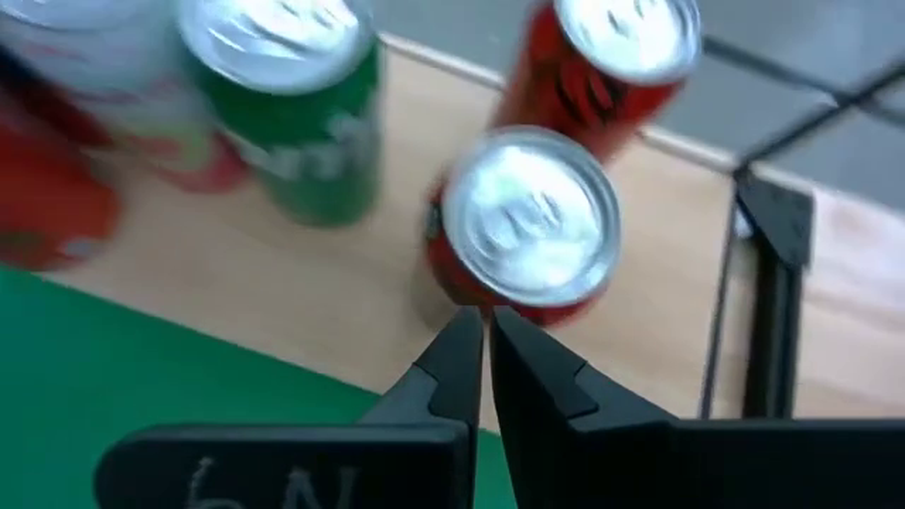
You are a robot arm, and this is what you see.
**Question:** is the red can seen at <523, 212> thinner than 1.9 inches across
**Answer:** no

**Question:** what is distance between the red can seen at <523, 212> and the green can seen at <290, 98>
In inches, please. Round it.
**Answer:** 3 inches

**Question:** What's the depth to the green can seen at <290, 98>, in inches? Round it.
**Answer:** 5 inches

